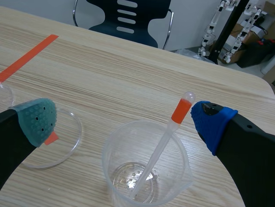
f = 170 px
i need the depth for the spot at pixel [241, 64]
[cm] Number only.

176.1

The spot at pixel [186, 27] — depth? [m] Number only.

1.450

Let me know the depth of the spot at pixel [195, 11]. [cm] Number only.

134.1

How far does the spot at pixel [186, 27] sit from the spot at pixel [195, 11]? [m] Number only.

0.141

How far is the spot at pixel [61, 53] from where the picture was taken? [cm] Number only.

36.2

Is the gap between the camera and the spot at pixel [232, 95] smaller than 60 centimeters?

yes

